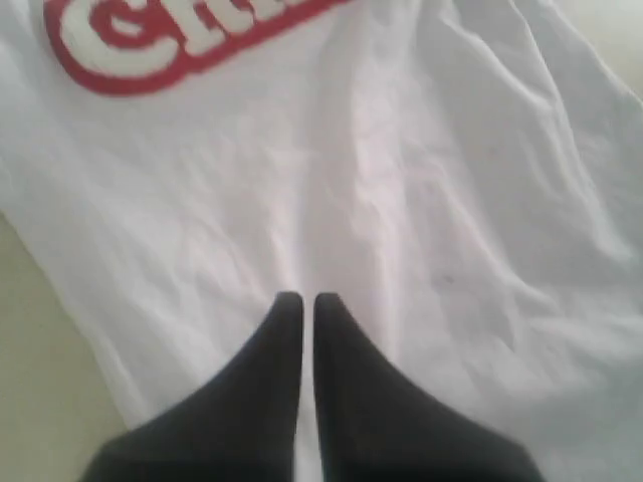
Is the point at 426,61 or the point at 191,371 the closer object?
the point at 191,371

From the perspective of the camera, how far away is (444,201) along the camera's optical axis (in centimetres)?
31.4

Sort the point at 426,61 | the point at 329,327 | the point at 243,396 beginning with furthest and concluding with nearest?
1. the point at 426,61
2. the point at 329,327
3. the point at 243,396

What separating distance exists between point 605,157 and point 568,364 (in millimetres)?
146

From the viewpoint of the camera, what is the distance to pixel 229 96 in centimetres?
30.4

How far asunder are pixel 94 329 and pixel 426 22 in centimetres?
28.7

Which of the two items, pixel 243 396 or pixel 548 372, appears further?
pixel 548 372

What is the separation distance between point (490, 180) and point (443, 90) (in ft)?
0.22

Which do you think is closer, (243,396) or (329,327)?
(243,396)

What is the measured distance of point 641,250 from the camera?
328 millimetres

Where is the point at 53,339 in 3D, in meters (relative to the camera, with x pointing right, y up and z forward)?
(-0.132, -0.060, 0.248)

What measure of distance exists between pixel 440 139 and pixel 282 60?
11.4cm

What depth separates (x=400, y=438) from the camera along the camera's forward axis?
6.4 centimetres

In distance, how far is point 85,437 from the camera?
0.24m

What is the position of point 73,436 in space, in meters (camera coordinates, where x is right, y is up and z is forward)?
(-0.117, -0.104, 0.238)

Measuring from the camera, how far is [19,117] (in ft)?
0.91

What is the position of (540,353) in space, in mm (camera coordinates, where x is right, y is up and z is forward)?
(130, -79, 293)

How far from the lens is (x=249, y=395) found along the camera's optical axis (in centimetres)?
7.7

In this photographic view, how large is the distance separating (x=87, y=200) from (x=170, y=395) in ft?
0.37

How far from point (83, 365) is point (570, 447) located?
0.27m

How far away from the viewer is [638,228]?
333mm

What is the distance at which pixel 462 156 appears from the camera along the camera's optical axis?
32.6 centimetres

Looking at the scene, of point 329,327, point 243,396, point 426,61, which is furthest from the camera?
point 426,61
